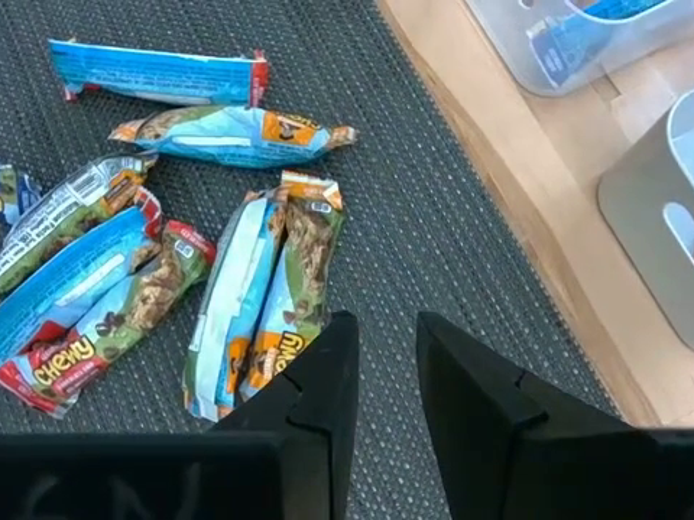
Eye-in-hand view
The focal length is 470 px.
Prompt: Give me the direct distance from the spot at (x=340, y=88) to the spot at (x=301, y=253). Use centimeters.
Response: ~11.5 cm.

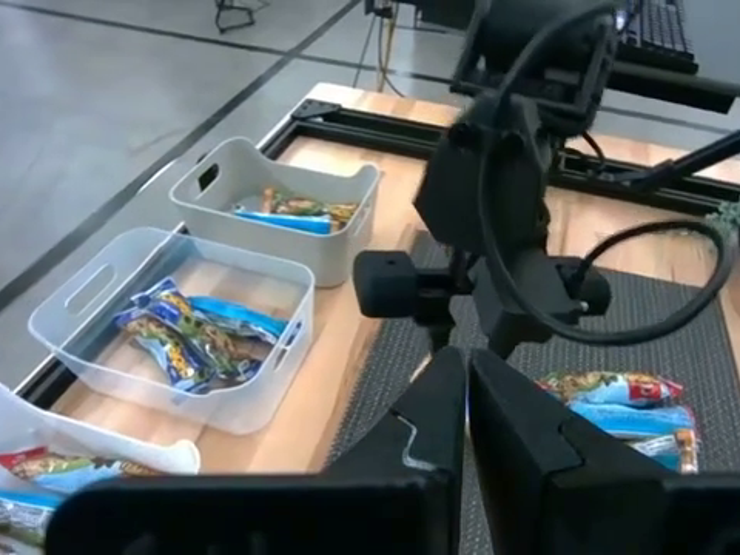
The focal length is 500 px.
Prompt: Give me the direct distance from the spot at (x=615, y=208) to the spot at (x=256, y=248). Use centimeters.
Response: ~46.3 cm.

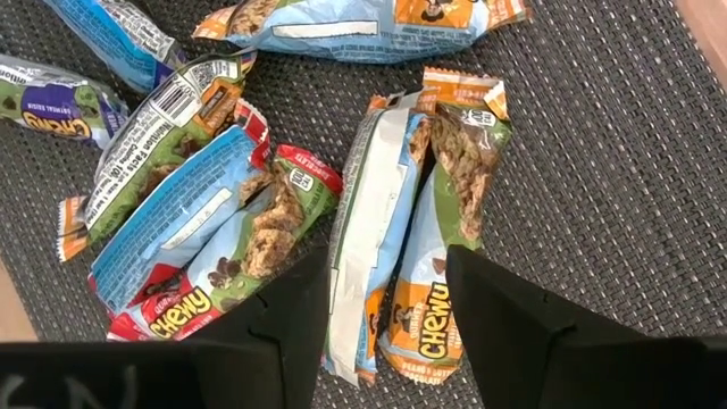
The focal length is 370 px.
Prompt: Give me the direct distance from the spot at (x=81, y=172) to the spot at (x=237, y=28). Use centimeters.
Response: ~12.5 cm.

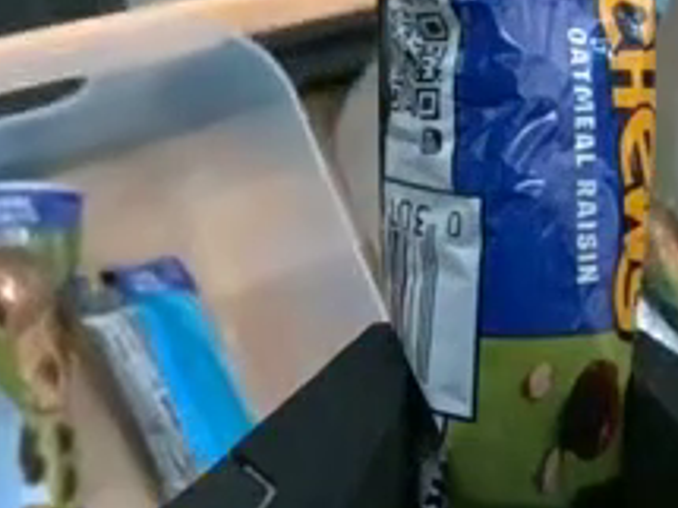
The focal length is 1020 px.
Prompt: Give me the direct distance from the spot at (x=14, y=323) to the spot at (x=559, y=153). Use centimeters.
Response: ~20.7 cm.

